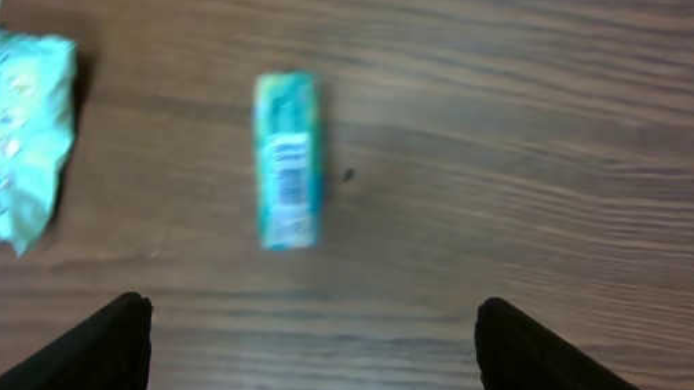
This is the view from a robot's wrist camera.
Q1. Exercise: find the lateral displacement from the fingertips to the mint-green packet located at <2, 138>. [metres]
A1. Left by 0.171 meters.

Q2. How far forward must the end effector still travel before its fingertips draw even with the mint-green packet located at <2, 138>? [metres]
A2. 0.144 meters.

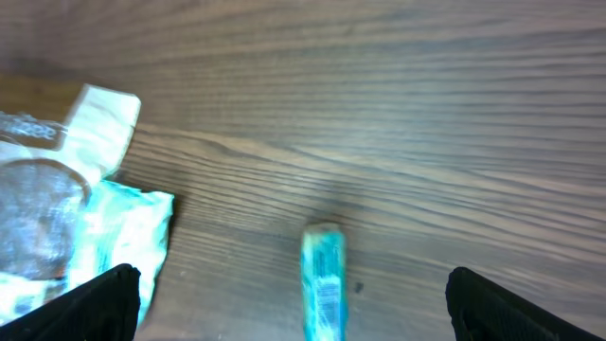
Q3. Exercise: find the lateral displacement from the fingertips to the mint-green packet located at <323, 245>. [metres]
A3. Right by 0.014 meters.

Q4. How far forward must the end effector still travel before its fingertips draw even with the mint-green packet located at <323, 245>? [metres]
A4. 0.079 meters.

